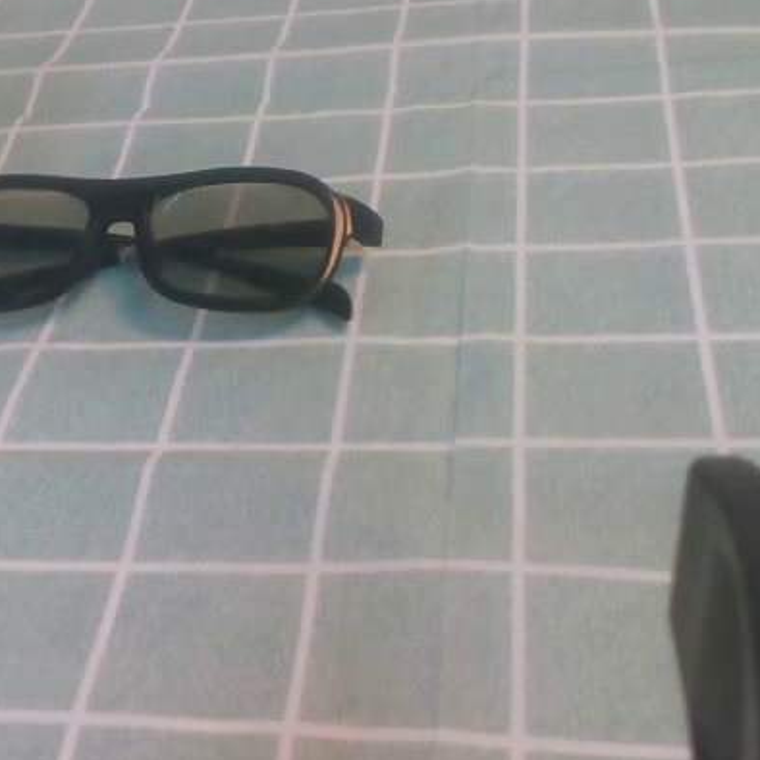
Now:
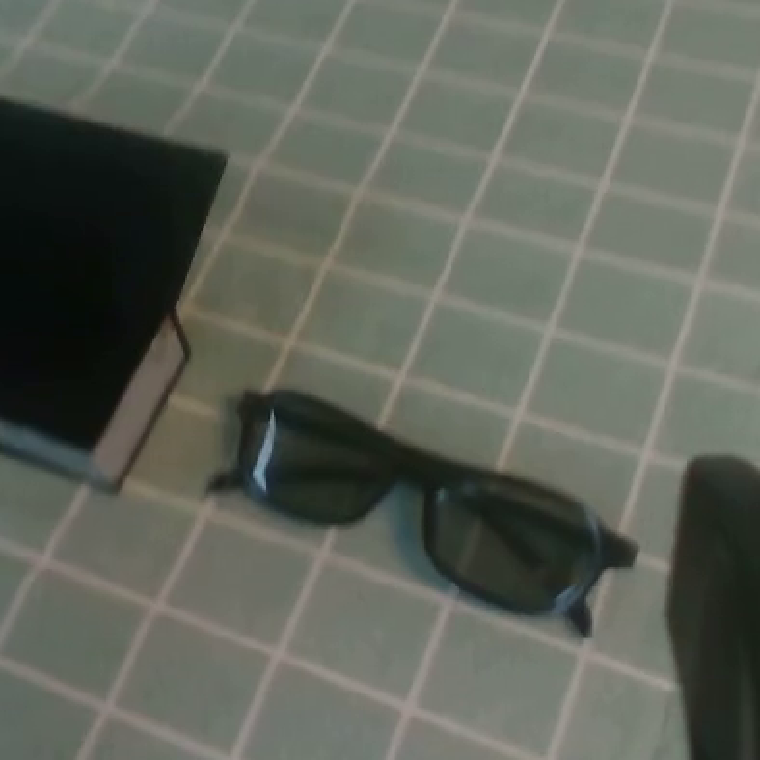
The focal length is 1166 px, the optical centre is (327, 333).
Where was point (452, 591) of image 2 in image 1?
[193, 334]
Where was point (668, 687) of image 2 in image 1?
[452, 342]
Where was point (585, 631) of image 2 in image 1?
[347, 316]
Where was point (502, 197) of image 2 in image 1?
[192, 45]
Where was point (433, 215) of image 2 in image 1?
[123, 73]
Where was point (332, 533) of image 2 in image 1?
[50, 325]
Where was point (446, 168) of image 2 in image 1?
[131, 40]
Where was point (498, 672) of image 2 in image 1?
[257, 383]
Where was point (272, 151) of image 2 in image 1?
out of view
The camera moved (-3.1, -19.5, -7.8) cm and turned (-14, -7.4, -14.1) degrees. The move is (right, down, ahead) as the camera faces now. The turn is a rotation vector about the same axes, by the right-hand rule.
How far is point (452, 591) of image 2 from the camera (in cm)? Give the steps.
Same point in image 1: (193, 334)
Lens distortion: small
Without the rotation = (193, 334) rotated by (14, 7.4, 14.1) degrees = (381, 32)
Parallax in y = 32 − 591 = -559 px
Pixels from centre = 32 − 333 = -301 px
Depth = (focal length × move down − pixels from centre × move ahead) ÷ parallax = (1166 × (-19.5) − (-301) × (-7.8)) ÷ (-559) = (-22737 − 2347.8) ÷ (-559) = -25084.8 ÷ (-559) = 44.9 cm
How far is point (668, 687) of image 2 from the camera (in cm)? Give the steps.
Same point in image 1: (452, 342)
Lens distortion: small
Without the rotation = (452, 342) rotated by (14, 7.4, 14.1) degrees = (642, 103)
Parallax in y = 103 − 687 = -584 px
Pixels from centre = 103 − 333 = -230 px
Depth = (focal length × move down − pixels from centre × move ahead) ÷ parallax = (1166 × (-19.5) − (-230) × (-7.8)) ÷ (-584) = (-22737 − 1794) ÷ (-584) = -24531 ÷ (-584) = 42.0 cm
